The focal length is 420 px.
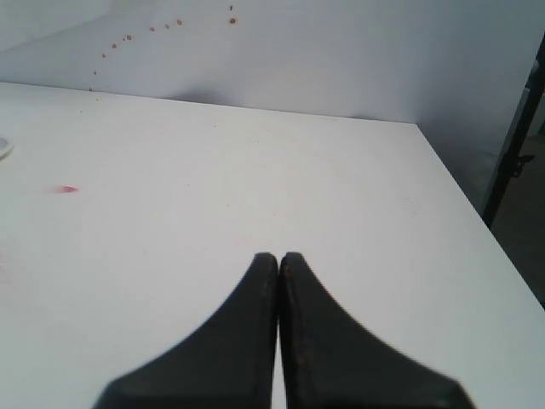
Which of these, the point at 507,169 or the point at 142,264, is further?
the point at 507,169

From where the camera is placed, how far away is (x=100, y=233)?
15.92 inches

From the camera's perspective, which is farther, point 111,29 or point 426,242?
point 111,29

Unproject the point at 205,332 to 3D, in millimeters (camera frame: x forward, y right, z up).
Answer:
(76, -12, -26)

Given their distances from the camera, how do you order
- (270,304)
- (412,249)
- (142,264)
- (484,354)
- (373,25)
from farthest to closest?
(373,25) > (412,249) > (142,264) > (484,354) > (270,304)

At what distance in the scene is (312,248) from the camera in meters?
0.419

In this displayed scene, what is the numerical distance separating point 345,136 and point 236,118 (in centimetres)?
17.6

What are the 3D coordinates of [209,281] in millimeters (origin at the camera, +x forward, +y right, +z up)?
(366, -55, -82)

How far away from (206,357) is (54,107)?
2.188ft

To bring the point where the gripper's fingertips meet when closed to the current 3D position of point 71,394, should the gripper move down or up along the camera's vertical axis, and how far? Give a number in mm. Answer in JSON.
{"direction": "down", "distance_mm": 99}

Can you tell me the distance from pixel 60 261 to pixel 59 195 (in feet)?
0.347

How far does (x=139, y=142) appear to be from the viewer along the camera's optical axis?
57.0cm

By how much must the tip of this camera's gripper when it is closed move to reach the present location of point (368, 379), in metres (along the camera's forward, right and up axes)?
(-0.064, 0.011, 0.008)

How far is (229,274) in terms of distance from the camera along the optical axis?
1.232 feet

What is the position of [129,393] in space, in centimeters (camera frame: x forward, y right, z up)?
(5.3, -1.8, -2.6)

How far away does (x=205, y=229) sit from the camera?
1.398 ft

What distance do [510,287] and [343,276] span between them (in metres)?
0.161

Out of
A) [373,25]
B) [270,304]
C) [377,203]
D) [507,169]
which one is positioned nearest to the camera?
[270,304]

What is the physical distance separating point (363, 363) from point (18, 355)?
1.009ft

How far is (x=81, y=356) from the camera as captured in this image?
0.294 meters

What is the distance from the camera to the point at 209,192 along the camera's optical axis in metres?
0.486

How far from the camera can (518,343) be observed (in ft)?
1.129

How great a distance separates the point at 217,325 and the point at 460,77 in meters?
0.706

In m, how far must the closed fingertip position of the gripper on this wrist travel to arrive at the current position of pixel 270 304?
0.033

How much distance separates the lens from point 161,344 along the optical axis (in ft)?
1.012

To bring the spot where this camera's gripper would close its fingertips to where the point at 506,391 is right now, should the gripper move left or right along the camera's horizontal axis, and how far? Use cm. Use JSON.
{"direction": "right", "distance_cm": 16.8}

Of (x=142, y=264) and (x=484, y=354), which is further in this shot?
(x=142, y=264)
